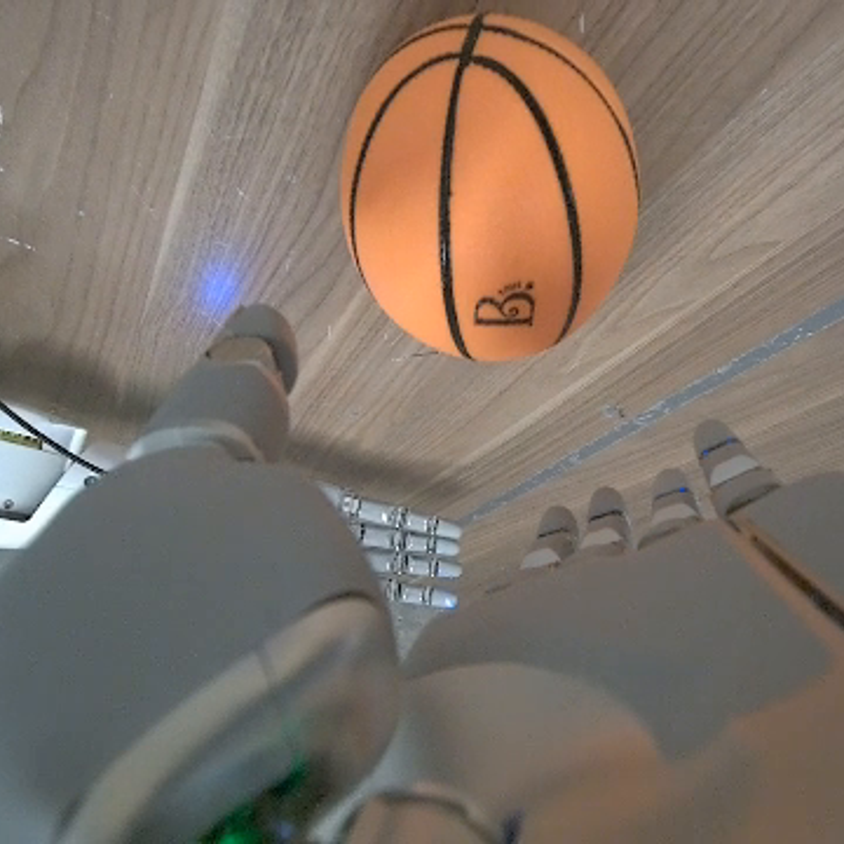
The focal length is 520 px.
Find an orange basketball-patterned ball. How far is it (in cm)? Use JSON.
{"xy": [488, 181], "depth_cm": 15.9}
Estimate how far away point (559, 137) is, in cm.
16.1
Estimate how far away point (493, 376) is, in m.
0.403
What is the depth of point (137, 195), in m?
0.279
